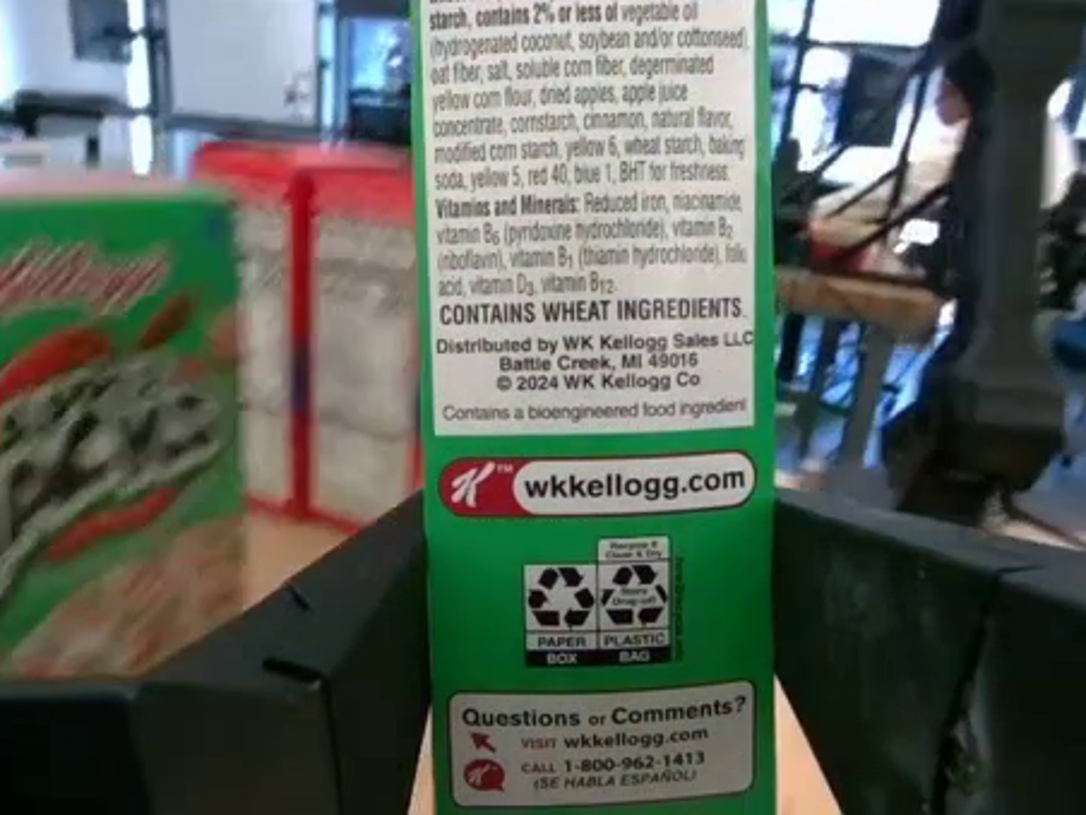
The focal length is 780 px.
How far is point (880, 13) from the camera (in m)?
3.41
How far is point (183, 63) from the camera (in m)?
4.53
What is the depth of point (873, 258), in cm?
189.4
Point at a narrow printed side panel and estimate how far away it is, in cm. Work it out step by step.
Position in the image: (599, 527)
Endpoints: (422, 386), (770, 378)
Size in the image = √((770 − 422)² + (386 − 378)²) = 348 px
Real size ≈ 4.0 cm
Distance from the camera = focal length × real size / size in the image = 780 × 4.0 / 348 = 9.0 cm
